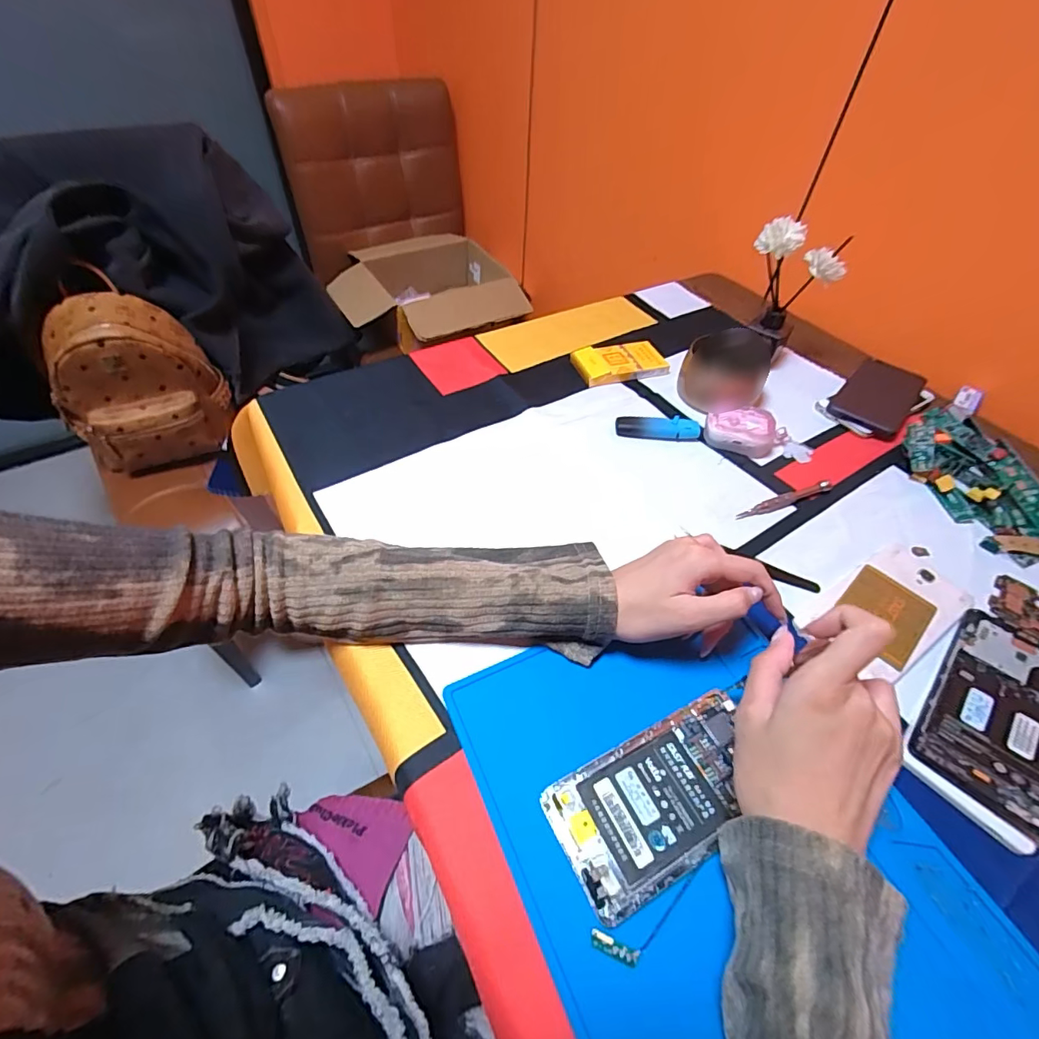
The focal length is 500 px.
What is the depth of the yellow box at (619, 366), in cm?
58.0
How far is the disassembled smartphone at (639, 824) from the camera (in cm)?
29.4
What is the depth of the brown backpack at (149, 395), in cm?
77.9
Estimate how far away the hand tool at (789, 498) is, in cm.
45.5
